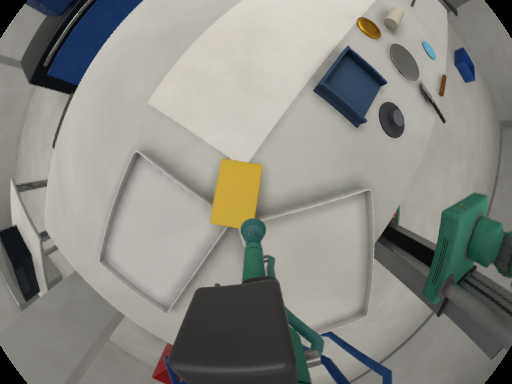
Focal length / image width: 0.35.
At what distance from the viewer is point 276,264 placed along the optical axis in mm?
419

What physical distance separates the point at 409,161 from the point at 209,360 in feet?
1.955

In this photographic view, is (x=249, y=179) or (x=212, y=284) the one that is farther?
(x=212, y=284)

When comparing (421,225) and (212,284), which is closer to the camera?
(212,284)

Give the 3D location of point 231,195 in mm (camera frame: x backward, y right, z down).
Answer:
(-366, -50, 7)

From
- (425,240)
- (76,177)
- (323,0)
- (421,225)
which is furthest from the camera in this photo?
(421,225)

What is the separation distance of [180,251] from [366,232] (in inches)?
19.19

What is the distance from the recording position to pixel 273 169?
0.385 m

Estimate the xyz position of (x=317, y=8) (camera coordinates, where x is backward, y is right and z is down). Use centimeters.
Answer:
(-30.3, 17.9, -53.4)

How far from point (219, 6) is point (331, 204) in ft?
2.052

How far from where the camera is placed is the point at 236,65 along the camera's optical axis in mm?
340

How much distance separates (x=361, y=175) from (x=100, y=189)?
71.1 centimetres

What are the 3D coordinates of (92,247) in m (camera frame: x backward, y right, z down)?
(-0.414, -0.560, 0.190)

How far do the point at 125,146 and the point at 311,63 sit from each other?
1.661 feet

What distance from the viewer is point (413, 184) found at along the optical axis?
3.924ft

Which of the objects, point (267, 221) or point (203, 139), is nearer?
point (203, 139)

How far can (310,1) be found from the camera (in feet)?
0.977

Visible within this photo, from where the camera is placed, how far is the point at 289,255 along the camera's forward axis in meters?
0.415

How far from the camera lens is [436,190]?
47.75 inches

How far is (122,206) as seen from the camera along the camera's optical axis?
1.274 ft

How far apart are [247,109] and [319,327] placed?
690mm

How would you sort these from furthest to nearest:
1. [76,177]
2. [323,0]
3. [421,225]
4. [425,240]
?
1. [421,225]
2. [425,240]
3. [76,177]
4. [323,0]

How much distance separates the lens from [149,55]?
1.071 ft
